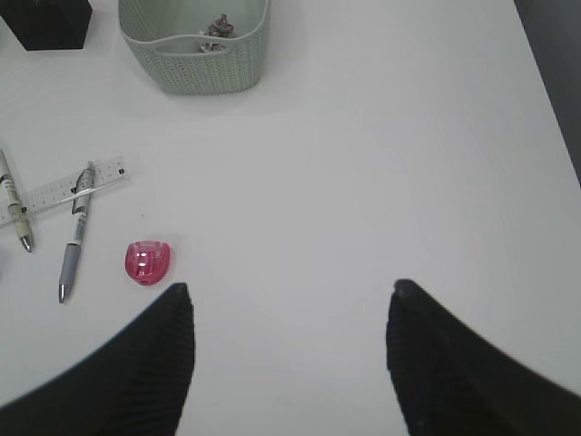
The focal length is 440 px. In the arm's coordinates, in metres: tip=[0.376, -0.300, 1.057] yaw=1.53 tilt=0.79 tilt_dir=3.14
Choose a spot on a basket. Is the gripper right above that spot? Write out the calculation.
Basket: pixel (196, 67)
Spot straight below the gripper: (293, 347)
Error right in the picture ≈ -0.097 m
Error up in the picture ≈ 0.276 m
Picture right, in the arm's axes = (cos(yaw), sin(yaw)) = (cos(1.53), sin(1.53)) = (0.041, 0.999)
Picture up, in the arm's axes = (-sin(yaw), cos(yaw)) = (-0.999, 0.041)
Move = error right × picture right + error up × picture up = -0.097 × (0.041, 0.999) + 0.276 × (-0.999, 0.041) = (-0.280, -0.086) m
New position = tip + move = (0.376, -0.300) + (-0.280, -0.086) = (0.096, -0.386) m
Length of the move = √((-0.280)² + (-0.086)²) = 0.293 m
Lined up (within 0.02 m)? 0.293 ≥ 0.02, so no
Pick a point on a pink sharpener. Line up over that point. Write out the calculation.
Pink sharpener: pixel (146, 262)
Spot straight below the gripper: (293, 347)
Error right in the picture ≈ -0.134 m
Error up in the picture ≈ 0.076 m
Picture right, in the arm's axes = (cos(yaw), sin(yaw)) = (cos(1.53), sin(1.53)) = (0.041, 0.999)
Picture up, in the arm's axes = (-sin(yaw), cos(yaw)) = (-0.999, 0.041)
Move = error right × picture right + error up × picture up = -0.134 × (0.041, 0.999) + 0.076 × (-0.999, 0.041) = (-0.081, -0.131) m
New position = tip + move = (0.376, -0.300) + (-0.081, -0.131) = (0.295, -0.431) m
Length of the move = √((-0.081)² + (-0.131)²) = 0.154 m
Lined up before the move (within 0.02 m)? 0.154 ≥ 0.02, so no
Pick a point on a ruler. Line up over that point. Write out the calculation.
Ruler: pixel (54, 192)
Spot straight below the gripper: (293, 347)
Error right in the picture ≈ -0.243 m
Error up in the picture ≈ 0.156 m
Picture right, in the arm's axes = (cos(yaw), sin(yaw)) = (cos(1.53), sin(1.53)) = (0.041, 0.999)
Picture up, in the arm's axes = (-sin(yaw), cos(yaw)) = (-0.999, 0.041)
Move = error right × picture right + error up × picture up = -0.243 × (0.041, 0.999) + 0.156 × (-0.999, 0.041) = (-0.166, -0.236) m
New position = tip + move = (0.376, -0.300) + (-0.166, -0.236) = (0.210, -0.536) m
Length of the move = √((-0.166)² + (-0.236)²) = 0.289 m
Lined up before the move (within 0.02 m)? 0.289 ≥ 0.02, so no
